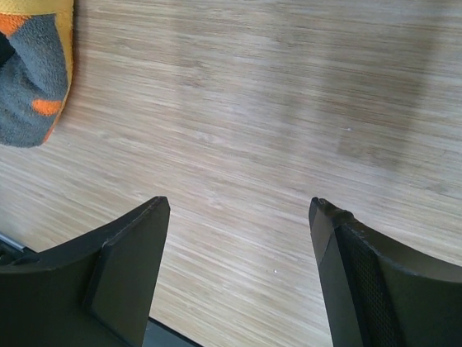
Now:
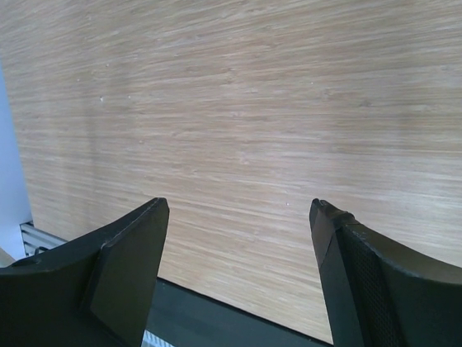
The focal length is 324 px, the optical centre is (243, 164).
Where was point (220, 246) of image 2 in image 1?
[176, 283]
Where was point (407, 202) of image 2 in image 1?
hidden
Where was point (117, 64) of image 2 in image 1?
out of view
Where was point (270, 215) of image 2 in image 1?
[247, 274]
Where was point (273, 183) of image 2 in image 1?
[257, 242]
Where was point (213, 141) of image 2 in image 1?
[167, 164]
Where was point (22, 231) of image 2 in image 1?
out of view
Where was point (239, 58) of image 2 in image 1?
[218, 49]
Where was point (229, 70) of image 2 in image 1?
[198, 65]
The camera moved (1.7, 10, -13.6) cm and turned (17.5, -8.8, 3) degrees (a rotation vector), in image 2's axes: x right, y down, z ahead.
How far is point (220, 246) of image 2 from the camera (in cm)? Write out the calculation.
Match in image 1: (176, 283)
Lens distortion: small
Without the rotation = (176, 283) rotated by (-17.5, 8.8, -3) degrees = (230, 413)
Disparity in y = 413 - 246 = 167 px
Pixels from centre = 413 - 164 = 249 px
Depth = (focal length * move down - pixels from centre * move ahead) / disparity = (324 * 10 - 249 * (-13.6)) / 167 = (3240 - (-3386.4)) / 167 = 6626.4 / 167 = 39.7 cm
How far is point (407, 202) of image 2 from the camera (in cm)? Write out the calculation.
Match in image 1: hidden, so can't triangulate
Depth ≈ 26.2 cm
